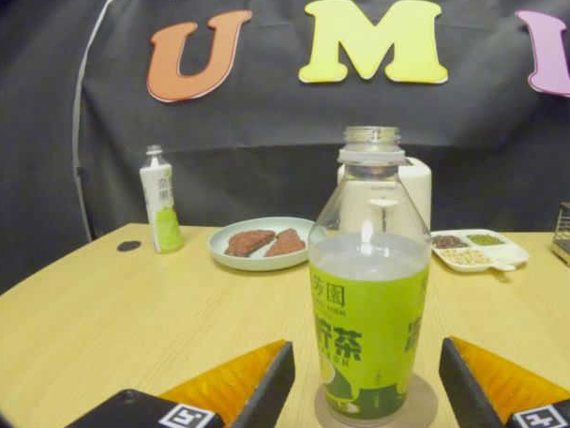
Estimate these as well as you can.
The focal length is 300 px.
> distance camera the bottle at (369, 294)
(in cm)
It's about 12 cm away.
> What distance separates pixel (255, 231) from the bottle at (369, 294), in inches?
It's about 18 in.
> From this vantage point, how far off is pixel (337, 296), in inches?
That's 5 in.
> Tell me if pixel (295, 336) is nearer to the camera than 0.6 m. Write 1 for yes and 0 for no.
1
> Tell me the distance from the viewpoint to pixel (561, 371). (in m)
Pixel (561, 371) sits about 0.14 m away.
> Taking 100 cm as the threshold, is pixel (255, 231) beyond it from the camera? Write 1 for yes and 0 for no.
0
